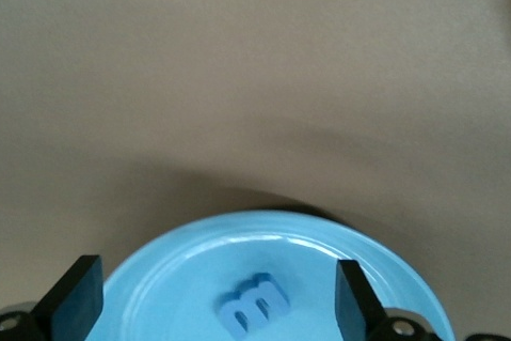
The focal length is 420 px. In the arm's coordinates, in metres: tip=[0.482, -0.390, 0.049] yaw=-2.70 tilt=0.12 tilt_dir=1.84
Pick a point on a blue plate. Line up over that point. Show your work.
Blue plate: pixel (162, 326)
Going straight down, the gripper lands at: (226, 232)
Gap right in the image ≈ -0.038 m
Gap up in the image ≈ -0.062 m
Image right, in the arm's axes = (cos(yaw), sin(yaw)) = (cos(-2.70), sin(-2.70)) = (-0.904, -0.427)
Image up, in the arm's axes = (-sin(yaw), cos(yaw)) = (0.427, -0.904)
Move = gap right × image right + gap up × image up = -0.038 × (-0.904, -0.427) + (-0.062) × (0.427, -0.904) = (0.008, 0.072) m
Goal = tip + move = (0.482, -0.390) + (0.008, 0.072) = (0.490, -0.318) m
Distance to move = √(0.008² + 0.072²) = 0.072 m
Lined up already (within 0.02 m)? 0.072 ≥ 0.02, so no
